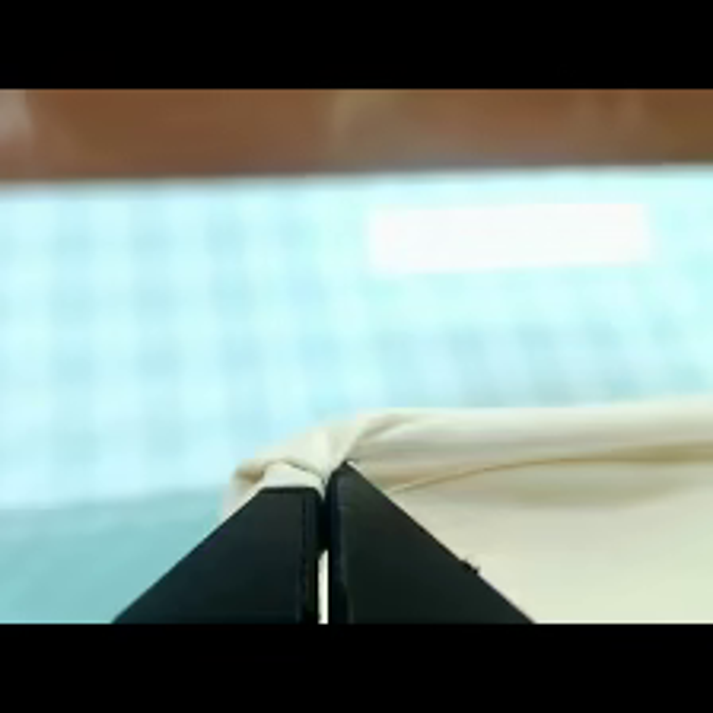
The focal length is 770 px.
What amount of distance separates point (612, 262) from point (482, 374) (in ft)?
0.73

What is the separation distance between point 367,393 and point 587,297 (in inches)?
10.94

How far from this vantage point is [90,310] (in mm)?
725

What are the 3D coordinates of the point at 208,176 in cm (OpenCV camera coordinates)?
(-13.3, -20.6, 81.9)

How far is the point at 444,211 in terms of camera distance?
0.85 m

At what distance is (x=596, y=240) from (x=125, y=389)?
1.769 ft

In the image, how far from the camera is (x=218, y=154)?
83.5 centimetres

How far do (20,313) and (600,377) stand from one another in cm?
57.1

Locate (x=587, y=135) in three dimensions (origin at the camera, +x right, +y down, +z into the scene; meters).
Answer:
(0.311, -0.285, 0.932)

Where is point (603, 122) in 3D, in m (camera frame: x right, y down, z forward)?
(0.335, -0.306, 0.947)

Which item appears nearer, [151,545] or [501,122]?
[151,545]

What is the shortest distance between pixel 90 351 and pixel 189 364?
9.1 cm

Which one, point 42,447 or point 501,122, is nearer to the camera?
point 42,447

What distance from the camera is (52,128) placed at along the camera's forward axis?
81.9 cm

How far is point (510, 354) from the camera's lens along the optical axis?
0.78 meters

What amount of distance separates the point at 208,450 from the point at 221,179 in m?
0.31

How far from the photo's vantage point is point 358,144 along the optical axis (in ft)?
2.86

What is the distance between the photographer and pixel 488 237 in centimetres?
84.0

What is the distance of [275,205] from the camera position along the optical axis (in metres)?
0.81

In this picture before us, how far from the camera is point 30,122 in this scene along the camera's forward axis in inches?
32.21

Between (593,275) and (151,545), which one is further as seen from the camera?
(593,275)
